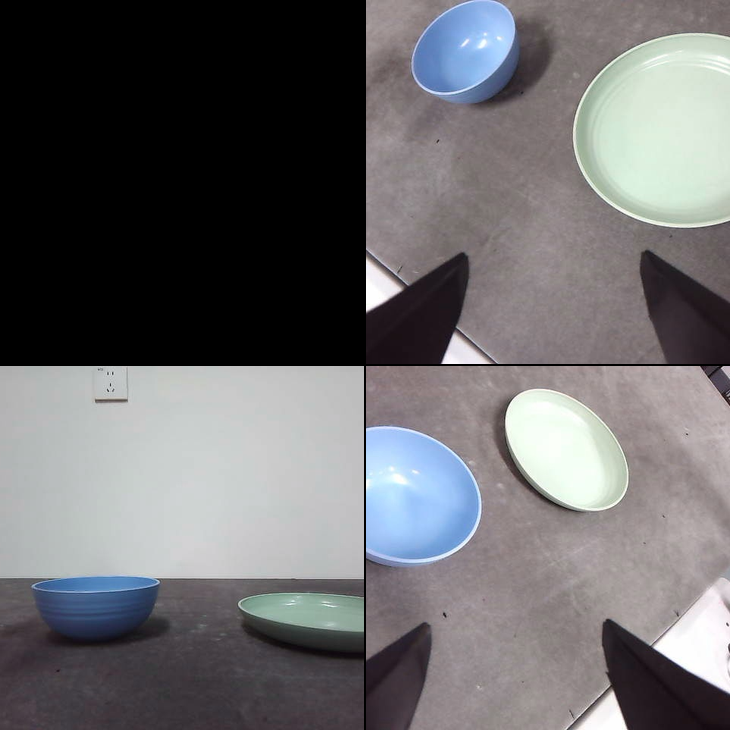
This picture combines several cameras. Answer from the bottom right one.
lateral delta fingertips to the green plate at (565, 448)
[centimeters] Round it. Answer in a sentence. The side-to-side move that centers the gripper on the green plate at (565, 448) is 7 centimeters to the right.
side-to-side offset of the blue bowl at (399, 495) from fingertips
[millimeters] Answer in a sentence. Seen from the wrist camera, the blue bowl at (399, 495) is offset from the fingertips by 118 millimeters to the left.
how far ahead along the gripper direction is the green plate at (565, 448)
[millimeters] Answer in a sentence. Depth-wise, along the approach, the green plate at (565, 448) lies in front of the fingers by 417 millimeters.
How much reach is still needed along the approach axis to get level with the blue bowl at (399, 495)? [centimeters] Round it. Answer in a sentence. In the gripper's forward direction, the gap from the tips to the blue bowl at (399, 495) measures 23 centimeters.
